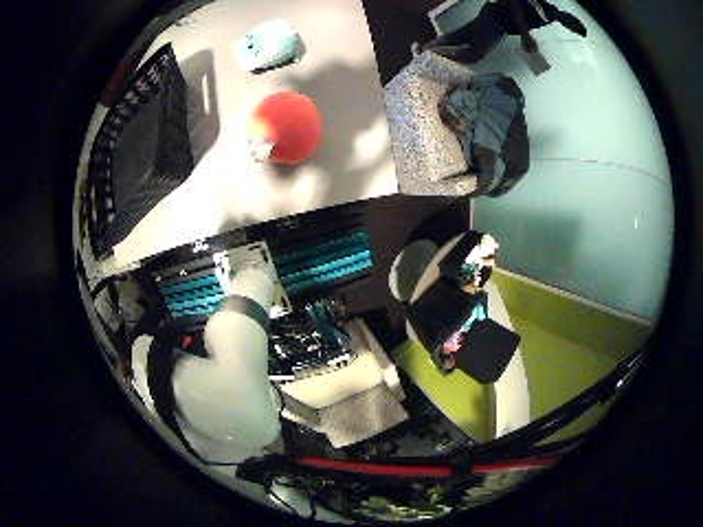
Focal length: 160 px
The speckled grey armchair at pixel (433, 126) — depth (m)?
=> 0.811
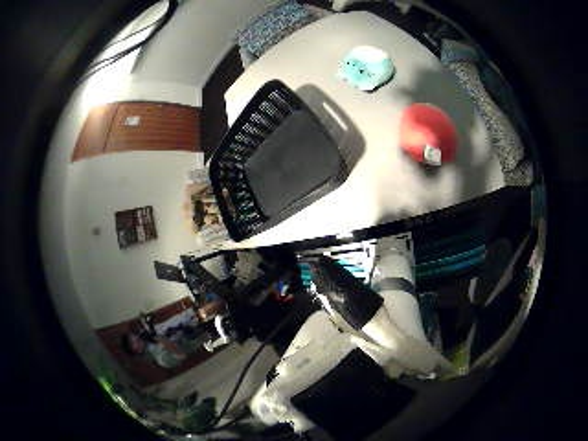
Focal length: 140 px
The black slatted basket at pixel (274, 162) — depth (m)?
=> 0.423
